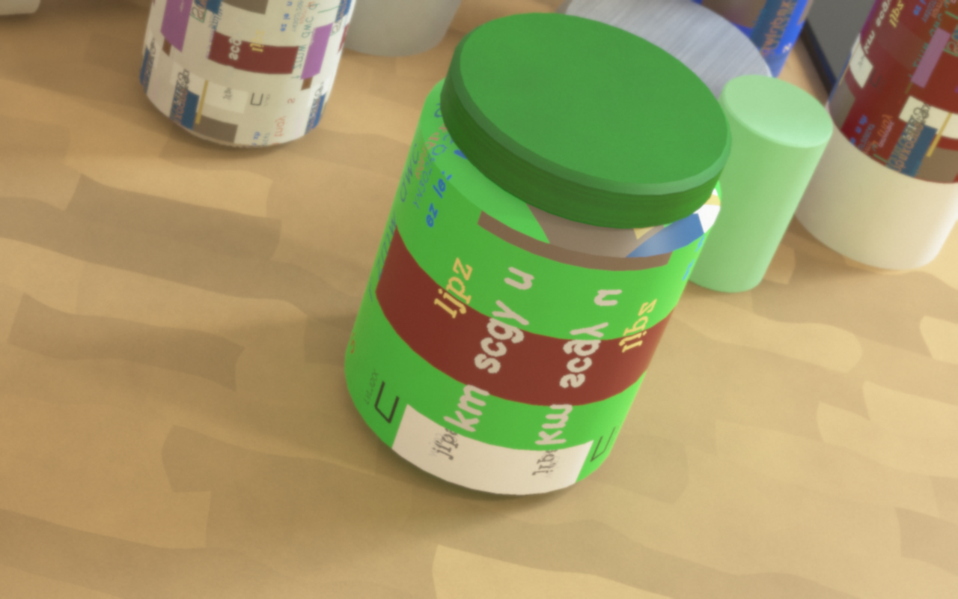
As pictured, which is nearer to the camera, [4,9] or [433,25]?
[4,9]

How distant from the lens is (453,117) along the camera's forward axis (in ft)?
1.66

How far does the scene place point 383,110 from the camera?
692 millimetres

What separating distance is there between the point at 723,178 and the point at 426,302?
0.15 m

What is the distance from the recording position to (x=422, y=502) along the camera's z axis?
554 mm

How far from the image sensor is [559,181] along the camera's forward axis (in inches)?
19.31

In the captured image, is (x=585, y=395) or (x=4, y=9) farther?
(x=4, y=9)

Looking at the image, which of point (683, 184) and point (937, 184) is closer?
point (683, 184)

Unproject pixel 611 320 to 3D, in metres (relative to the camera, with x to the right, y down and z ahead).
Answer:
(0.035, 0.006, 0.518)

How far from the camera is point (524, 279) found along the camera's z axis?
507 millimetres

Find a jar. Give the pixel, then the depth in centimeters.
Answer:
(535, 251), 50.0 centimeters

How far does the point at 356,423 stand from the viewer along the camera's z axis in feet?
1.87

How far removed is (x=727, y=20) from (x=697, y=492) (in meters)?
0.23

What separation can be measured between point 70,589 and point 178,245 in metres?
0.14

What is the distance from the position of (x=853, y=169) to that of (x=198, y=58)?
0.753ft

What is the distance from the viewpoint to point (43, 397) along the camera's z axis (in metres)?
0.54

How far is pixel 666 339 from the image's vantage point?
0.64 meters

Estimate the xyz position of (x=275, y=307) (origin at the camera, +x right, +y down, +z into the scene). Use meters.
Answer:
(-0.062, 0.002, 0.599)
